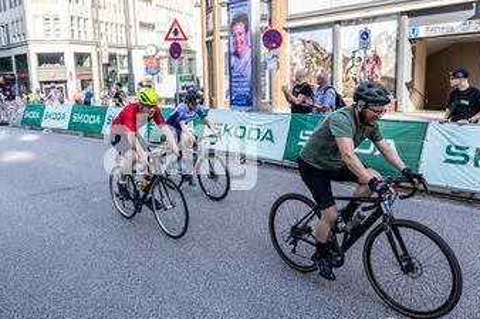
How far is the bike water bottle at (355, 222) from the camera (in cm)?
398.0
